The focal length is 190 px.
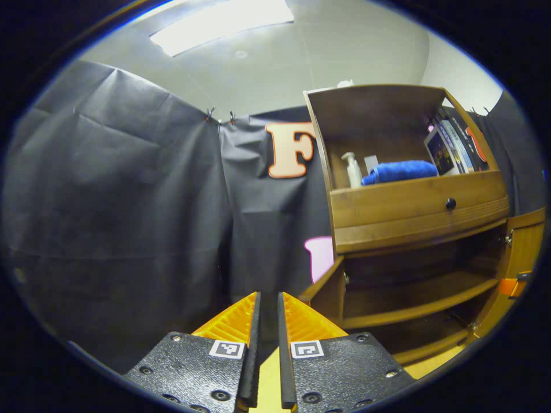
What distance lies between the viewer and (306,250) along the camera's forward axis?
693 millimetres

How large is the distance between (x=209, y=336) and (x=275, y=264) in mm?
628

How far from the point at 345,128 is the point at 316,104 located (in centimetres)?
20.6

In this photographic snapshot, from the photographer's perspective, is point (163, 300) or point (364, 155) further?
point (364, 155)

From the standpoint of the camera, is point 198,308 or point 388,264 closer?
point 198,308

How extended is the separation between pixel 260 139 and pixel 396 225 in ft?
2.498

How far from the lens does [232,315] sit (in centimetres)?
8.8

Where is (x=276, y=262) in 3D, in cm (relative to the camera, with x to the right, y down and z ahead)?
(0.4, 24.2, 66.8)

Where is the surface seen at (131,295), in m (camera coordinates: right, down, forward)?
(-0.323, 0.226, 0.267)

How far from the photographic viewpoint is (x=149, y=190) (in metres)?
0.411

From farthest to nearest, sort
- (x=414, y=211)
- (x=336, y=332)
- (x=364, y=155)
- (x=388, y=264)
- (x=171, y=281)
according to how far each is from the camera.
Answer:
(x=364, y=155) > (x=388, y=264) > (x=171, y=281) > (x=414, y=211) > (x=336, y=332)

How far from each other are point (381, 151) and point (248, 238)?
2.261 feet

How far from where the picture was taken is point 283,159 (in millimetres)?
830

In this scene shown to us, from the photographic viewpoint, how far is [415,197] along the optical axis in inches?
12.03

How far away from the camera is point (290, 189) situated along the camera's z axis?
76.9cm

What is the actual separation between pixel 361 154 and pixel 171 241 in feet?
2.606

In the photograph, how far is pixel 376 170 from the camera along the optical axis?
1.259 feet

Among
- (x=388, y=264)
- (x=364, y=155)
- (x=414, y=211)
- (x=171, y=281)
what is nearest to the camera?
(x=414, y=211)

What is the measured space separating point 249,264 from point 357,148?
702mm

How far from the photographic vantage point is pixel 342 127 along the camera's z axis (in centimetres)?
67.9

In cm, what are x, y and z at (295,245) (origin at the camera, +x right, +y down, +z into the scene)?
(8.2, 17.8, 71.5)

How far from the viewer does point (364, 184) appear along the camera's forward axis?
16.89 inches
